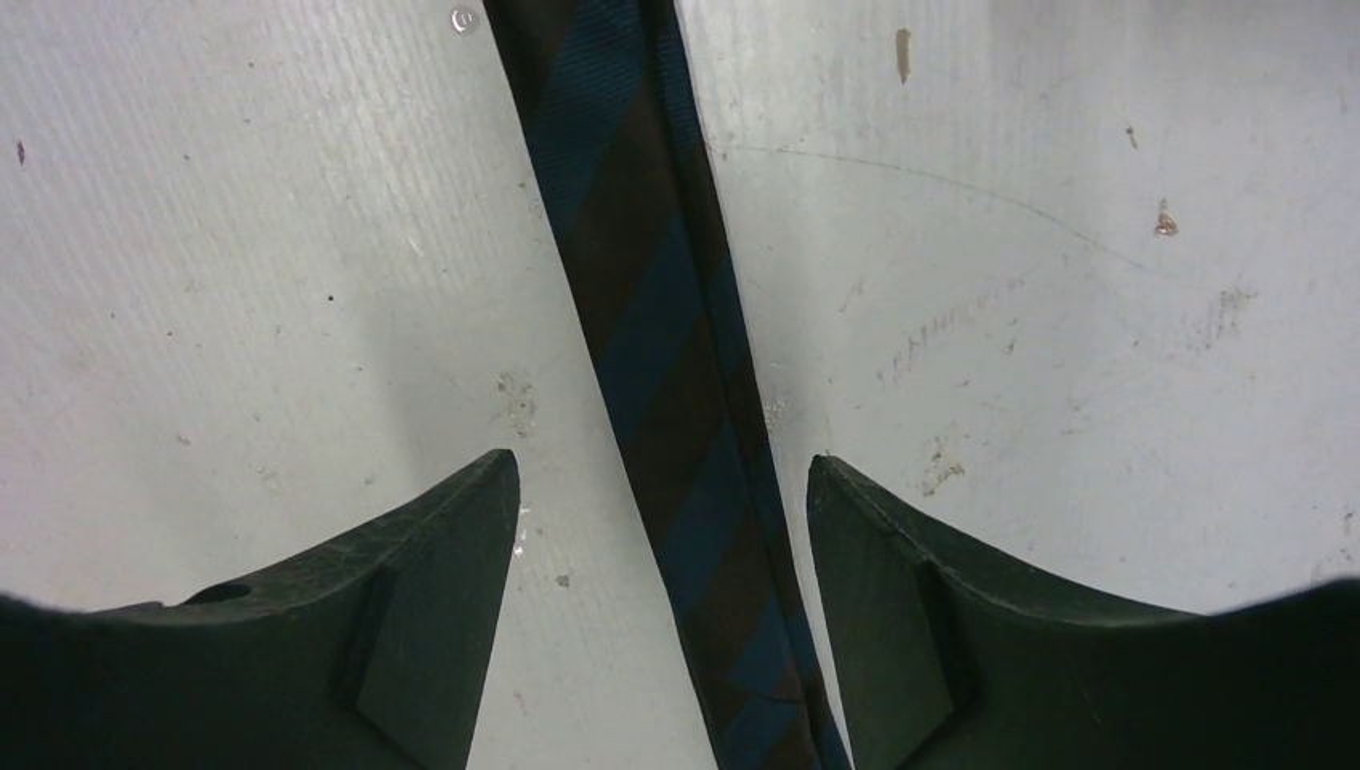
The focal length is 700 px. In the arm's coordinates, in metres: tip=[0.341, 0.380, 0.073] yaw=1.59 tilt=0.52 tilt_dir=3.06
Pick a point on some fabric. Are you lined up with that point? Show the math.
Fabric: pixel (592, 52)
Going straight down, the gripper lands at: (651, 377)
Gap right in the image ≈ -0.013 m
Gap up in the image ≈ 0.086 m
Image right, in the arm's axes = (cos(yaw), sin(yaw)) = (cos(1.59), sin(1.59)) = (-0.019, 1.000)
Image up, in the arm's axes = (-sin(yaw), cos(yaw)) = (-1.000, -0.019)
Move = gap right * image right + gap up * image up = -0.013 * (-0.019, 1.000) + 0.086 * (-1.000, -0.019) = (-0.086, -0.015) m
New position = tip + move = (0.341, 0.380) + (-0.086, -0.015) = (0.255, 0.365) m
Distance to move = sqrt((-0.086)^2 + (-0.015)^2) = 0.087 m
Lined up (within 0.02 m)? 0.087 >= 0.02, so no
